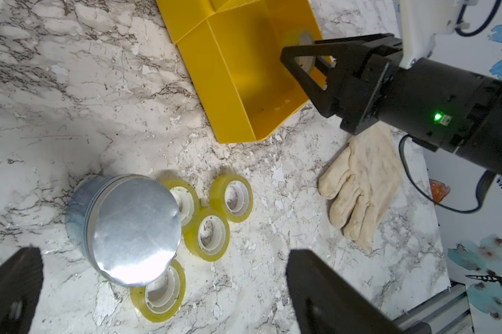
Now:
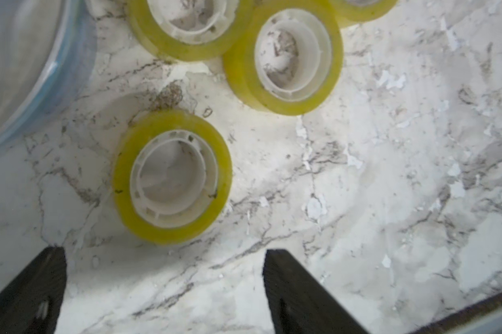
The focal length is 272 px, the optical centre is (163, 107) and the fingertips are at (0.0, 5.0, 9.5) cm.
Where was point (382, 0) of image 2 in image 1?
[244, 213]
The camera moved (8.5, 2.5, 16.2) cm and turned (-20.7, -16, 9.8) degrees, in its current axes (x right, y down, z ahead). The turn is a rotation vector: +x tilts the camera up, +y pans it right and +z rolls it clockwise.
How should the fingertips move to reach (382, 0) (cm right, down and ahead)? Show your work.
Same point in image 1: (244, 213)
Lens distortion: small, but non-square pixels can throw off triangulation
Estimated depth ≈ 11.9 cm
Right of the camera ≈ 9.6 cm
Down from the camera ≈ -4.4 cm
From the fingertips = (right, down, depth) - fingertips = (9.6, -4.4, 11.9) - (0.0, 5.0, 9.5) = (9.6, -9.4, 2.4) cm
Is that point where the fingertips would close? no
